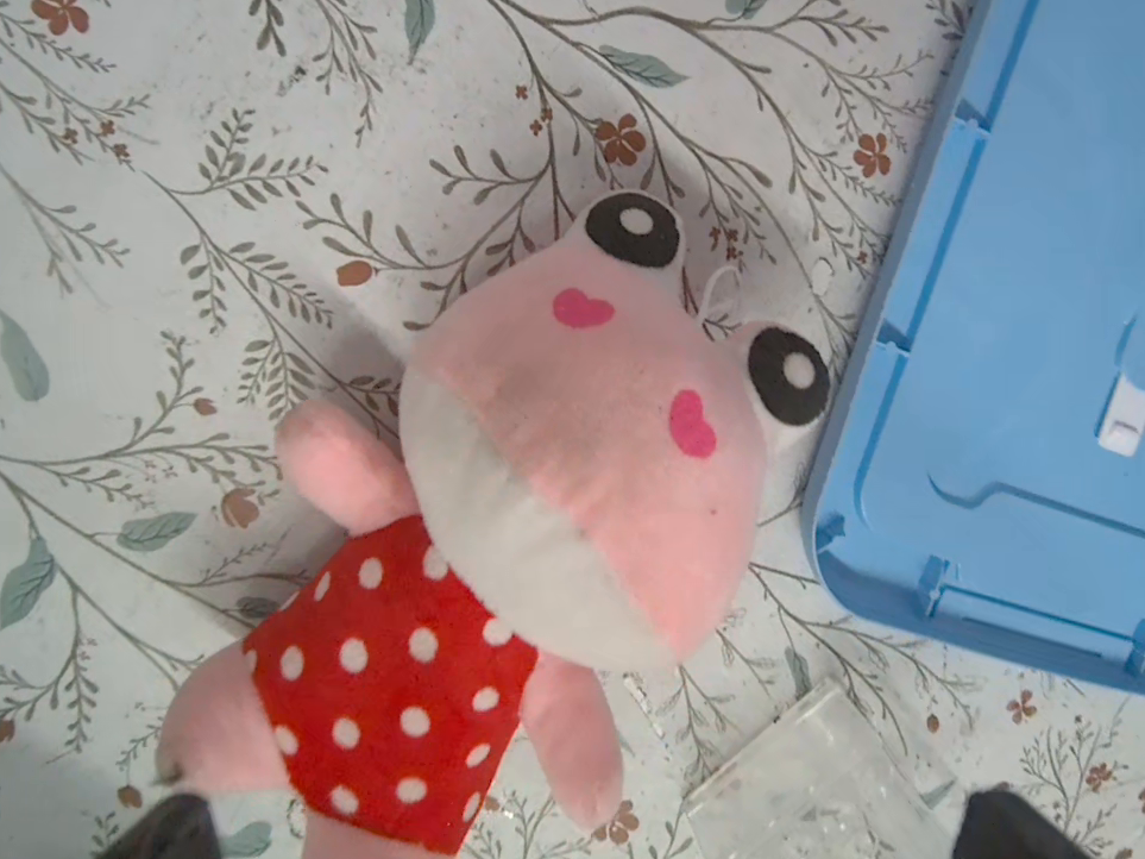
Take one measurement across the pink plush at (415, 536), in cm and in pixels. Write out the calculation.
True span ~ 11.3 cm
Opposite edges: (280, 459), (647, 668)
Span in pixels = sqrt((647 - 280)**2 + (668 - 459)**2) = 422 px
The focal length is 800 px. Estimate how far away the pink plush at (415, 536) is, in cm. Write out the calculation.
Distance = focal length * true span / span in pixels = 800 * 11.3 / 422 = 21.4 cm
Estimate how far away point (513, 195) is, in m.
0.26
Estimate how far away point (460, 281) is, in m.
0.26
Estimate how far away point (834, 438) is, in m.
0.28
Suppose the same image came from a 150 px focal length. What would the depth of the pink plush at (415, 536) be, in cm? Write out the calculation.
Distance = focal length * true span / span in pixels = 150 * 11.3 / 422 = 4.0 cm
